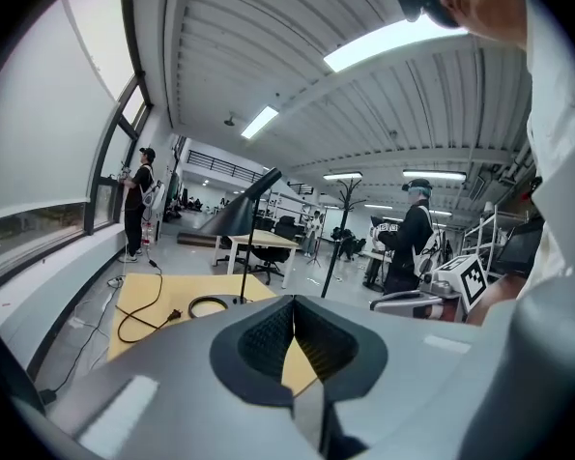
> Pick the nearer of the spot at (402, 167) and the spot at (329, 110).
spot at (329, 110)
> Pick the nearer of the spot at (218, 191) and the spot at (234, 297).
spot at (234, 297)
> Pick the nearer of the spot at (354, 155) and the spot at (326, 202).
spot at (354, 155)
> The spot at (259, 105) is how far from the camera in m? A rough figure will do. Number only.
2.0
